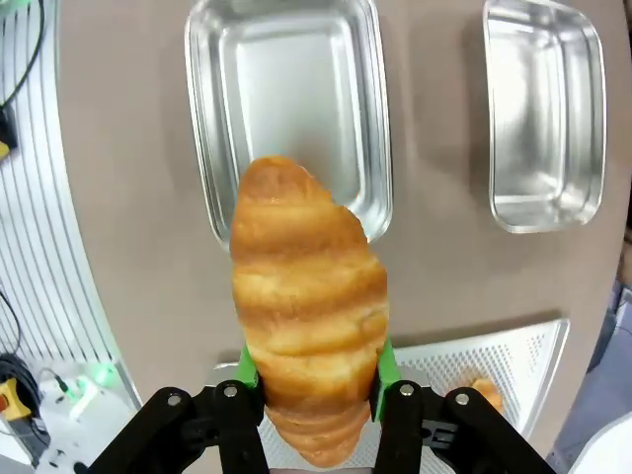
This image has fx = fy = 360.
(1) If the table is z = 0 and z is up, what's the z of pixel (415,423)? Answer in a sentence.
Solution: Its height is 228 mm.
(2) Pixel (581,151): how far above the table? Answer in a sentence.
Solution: It's 29 mm up.
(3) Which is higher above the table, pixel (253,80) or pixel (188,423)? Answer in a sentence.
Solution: Pixel (188,423) is higher.
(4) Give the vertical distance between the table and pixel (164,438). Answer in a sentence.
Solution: It's 229 mm up.
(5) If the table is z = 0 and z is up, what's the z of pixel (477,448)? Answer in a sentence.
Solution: Its height is 235 mm.
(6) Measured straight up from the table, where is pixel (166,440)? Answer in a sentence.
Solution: It's 229 mm up.
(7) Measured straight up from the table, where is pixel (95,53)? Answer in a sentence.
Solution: Its height is 0 mm.
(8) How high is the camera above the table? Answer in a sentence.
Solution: The camera is at 291 mm.
